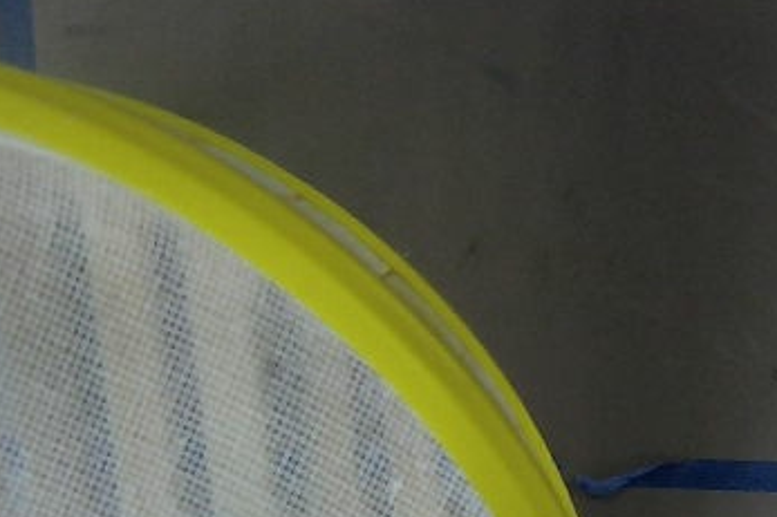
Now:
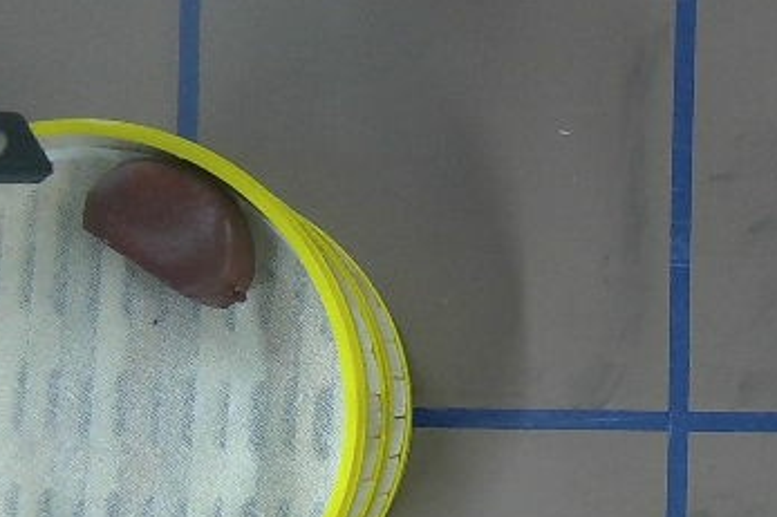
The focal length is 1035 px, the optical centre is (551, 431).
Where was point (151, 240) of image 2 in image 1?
out of view
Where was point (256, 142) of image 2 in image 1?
out of view
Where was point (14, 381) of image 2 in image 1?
out of view
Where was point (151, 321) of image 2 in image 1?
out of view
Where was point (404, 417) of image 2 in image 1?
out of view
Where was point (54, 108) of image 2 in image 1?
out of view
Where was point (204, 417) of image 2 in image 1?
out of view
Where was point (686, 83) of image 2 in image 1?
out of view
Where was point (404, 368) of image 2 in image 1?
out of view
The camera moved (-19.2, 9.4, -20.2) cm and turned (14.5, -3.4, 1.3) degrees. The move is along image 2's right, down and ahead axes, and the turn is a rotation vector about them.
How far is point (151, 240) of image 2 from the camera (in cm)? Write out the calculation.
Match in image 1: out of view, so can't triangulate
Estimated depth ~ 39.1 cm
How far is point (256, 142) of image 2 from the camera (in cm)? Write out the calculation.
Match in image 1: out of view, so can't triangulate
Estimated depth ~ 50.6 cm
